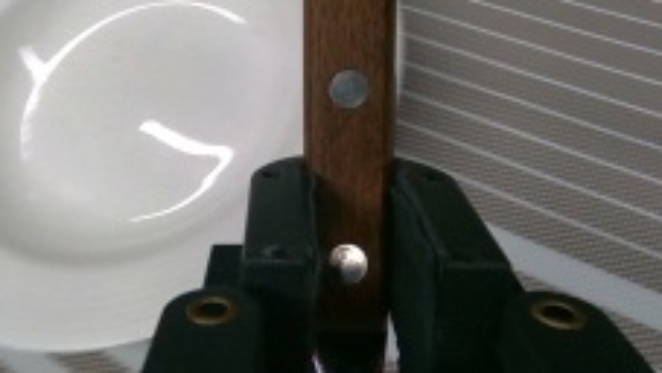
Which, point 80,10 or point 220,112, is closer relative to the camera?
point 220,112

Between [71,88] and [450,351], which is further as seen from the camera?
[71,88]

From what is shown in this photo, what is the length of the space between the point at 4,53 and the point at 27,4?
0.025 metres

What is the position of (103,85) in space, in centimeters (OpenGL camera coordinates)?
(-9.7, 4.3, -26.4)

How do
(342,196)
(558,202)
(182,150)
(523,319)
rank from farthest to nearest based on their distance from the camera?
1. (182,150)
2. (558,202)
3. (342,196)
4. (523,319)

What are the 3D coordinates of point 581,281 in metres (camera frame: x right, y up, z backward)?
(0.080, -0.030, -0.210)

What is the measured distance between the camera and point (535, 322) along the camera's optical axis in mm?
66

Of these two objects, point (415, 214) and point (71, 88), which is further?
point (71, 88)

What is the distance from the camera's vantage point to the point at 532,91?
0.793 feet

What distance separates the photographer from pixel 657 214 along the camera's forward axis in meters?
0.216

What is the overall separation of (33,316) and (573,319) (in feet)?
0.583

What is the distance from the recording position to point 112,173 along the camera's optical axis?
0.245 m

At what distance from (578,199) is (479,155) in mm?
36

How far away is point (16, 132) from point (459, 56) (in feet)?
0.608

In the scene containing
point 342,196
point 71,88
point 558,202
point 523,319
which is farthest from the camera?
point 71,88

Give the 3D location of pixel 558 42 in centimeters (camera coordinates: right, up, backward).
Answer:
(8.7, 5.6, -24.9)

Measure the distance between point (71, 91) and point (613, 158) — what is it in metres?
0.215

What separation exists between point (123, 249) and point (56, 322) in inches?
1.38

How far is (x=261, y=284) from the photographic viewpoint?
0.070 m

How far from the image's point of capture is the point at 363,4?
0.083 meters

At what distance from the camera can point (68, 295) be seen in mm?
201

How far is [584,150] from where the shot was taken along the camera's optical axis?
9.01 inches

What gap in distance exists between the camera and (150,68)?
0.264 meters
